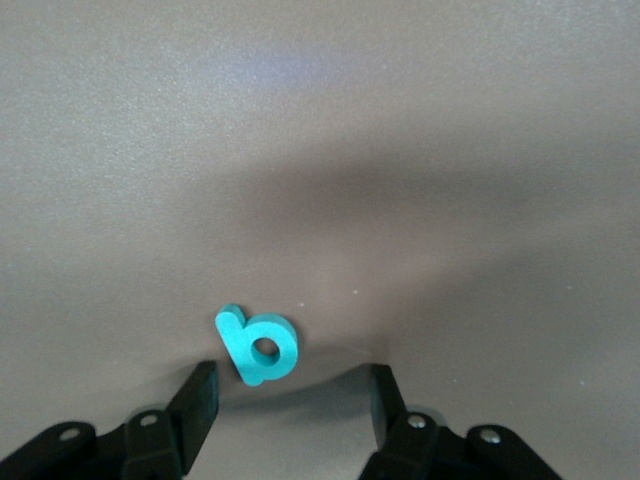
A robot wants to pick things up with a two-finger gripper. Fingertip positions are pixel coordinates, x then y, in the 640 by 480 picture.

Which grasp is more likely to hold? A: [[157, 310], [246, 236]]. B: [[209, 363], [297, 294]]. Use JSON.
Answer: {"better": "B", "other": "misses"}

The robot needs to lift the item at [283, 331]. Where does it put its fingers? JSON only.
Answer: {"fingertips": [[188, 315], [326, 351]]}

